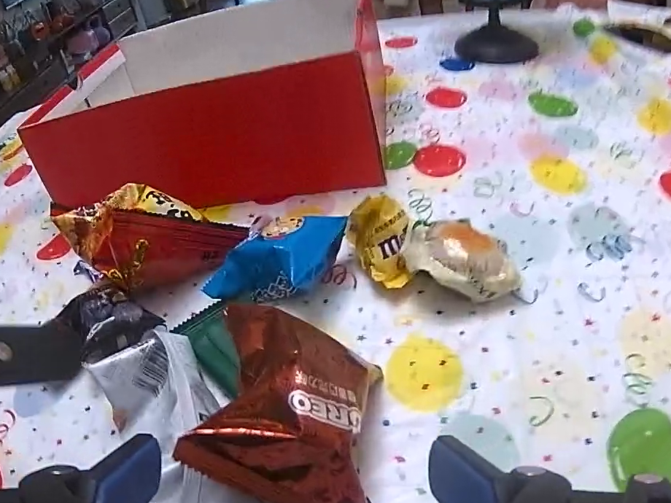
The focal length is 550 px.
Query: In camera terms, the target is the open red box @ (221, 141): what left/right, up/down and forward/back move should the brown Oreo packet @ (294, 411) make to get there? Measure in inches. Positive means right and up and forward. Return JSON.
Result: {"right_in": -2.0, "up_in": 6.2, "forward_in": 6.7}
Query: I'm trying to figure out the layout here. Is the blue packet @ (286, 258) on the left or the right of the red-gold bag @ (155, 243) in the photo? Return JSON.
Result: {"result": "right"}
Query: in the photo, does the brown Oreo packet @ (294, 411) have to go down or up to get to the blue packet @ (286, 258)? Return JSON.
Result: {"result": "up"}
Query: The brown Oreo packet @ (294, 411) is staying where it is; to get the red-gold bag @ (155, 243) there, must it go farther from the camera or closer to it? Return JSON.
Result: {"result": "closer"}
